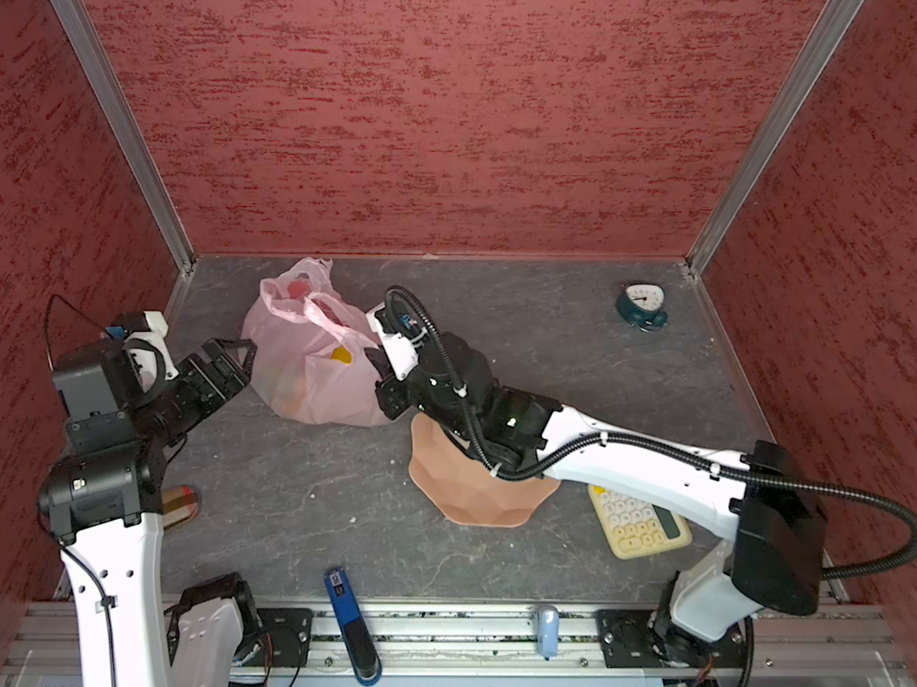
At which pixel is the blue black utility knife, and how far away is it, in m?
(363, 660), 0.693 m
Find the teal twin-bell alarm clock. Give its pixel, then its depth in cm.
(642, 305), 110.7 cm
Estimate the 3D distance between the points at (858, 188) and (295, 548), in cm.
103.5
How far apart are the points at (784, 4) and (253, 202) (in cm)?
101.7
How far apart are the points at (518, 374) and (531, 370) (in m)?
0.030
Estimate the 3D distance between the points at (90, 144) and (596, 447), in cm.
93.7
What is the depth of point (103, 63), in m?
0.903
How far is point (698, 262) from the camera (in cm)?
126.0
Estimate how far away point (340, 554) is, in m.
0.829
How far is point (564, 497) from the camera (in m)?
0.894
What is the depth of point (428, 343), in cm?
58.3
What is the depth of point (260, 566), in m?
0.816
